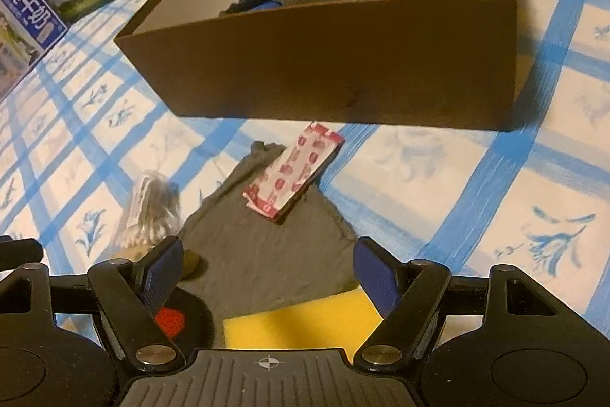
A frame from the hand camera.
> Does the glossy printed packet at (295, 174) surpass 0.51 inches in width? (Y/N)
Y
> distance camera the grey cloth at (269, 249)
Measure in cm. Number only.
26.8
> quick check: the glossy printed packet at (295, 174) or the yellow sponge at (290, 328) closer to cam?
yellow sponge
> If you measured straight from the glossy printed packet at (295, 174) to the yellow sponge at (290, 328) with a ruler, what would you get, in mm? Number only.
123
